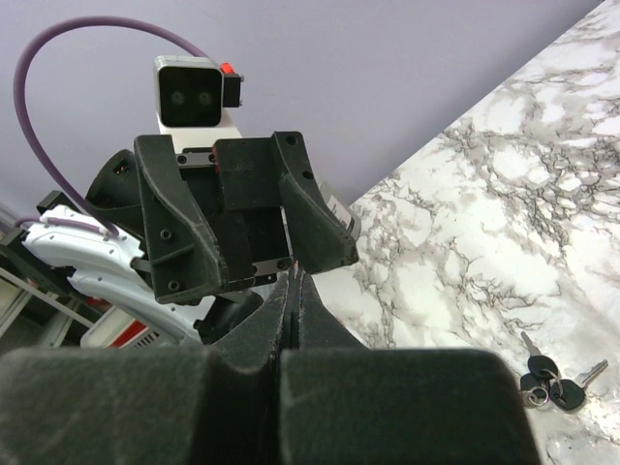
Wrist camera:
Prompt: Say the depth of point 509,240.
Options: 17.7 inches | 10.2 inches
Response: 17.7 inches

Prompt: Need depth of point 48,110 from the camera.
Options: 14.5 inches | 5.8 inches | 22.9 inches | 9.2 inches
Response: 22.9 inches

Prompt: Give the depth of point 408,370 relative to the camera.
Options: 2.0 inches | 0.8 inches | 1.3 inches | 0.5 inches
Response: 1.3 inches

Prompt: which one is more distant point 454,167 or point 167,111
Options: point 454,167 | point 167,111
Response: point 454,167

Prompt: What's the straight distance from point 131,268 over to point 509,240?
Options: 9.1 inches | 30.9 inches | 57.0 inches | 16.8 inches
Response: 16.8 inches

